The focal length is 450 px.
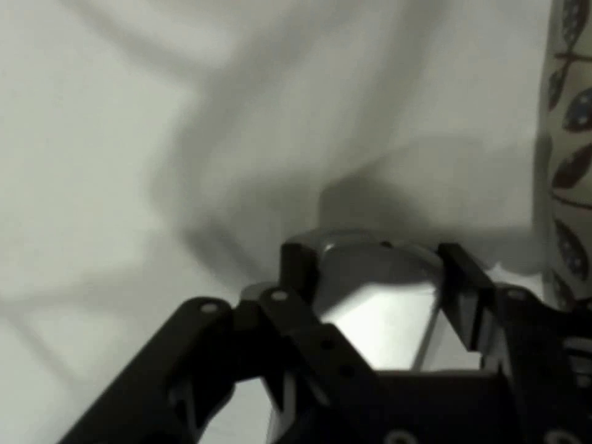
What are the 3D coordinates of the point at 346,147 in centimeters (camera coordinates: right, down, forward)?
(1.7, -2.6, 15.8)

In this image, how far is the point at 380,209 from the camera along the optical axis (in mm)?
163

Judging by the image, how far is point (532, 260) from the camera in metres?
0.165

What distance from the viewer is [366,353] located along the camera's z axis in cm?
15.0

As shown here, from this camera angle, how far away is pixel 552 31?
148mm

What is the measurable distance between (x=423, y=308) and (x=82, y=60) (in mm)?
141

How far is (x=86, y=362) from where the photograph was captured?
0.178m

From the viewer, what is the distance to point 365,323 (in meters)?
0.147

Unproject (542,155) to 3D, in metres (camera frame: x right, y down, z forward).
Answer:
(0.084, -0.023, 0.157)

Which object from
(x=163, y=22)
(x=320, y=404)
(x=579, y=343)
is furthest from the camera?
(x=163, y=22)

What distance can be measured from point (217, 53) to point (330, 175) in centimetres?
5.6

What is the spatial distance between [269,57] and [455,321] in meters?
0.107

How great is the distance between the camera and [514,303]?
0.121m

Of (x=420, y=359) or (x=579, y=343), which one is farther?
(x=420, y=359)

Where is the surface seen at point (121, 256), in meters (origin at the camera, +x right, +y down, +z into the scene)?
(-0.065, 0.013, 0.167)

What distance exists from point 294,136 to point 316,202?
2.4 cm

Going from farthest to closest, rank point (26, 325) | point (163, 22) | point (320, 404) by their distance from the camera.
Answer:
point (26, 325)
point (163, 22)
point (320, 404)

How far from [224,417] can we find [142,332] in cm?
4.9

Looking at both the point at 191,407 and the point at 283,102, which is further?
the point at 283,102

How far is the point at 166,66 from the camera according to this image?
15.3 centimetres

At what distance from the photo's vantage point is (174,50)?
15.2 cm

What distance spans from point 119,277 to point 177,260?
23 mm
